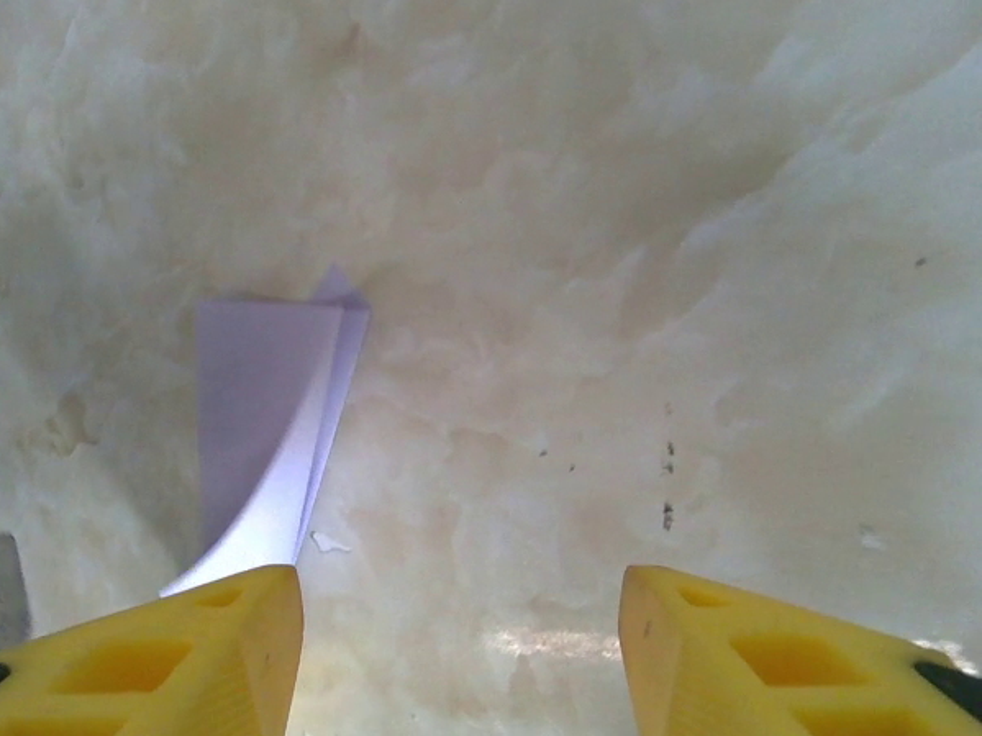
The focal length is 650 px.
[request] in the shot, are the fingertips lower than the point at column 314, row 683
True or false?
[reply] False.
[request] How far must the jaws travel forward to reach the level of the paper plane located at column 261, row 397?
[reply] The paper plane located at column 261, row 397: 12.4 centimetres.
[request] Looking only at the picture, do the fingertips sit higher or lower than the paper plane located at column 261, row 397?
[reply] The fingertips are lower in the picture.
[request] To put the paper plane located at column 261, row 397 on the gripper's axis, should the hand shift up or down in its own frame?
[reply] It's down in the gripper's frame.
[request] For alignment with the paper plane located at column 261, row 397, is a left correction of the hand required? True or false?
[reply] True
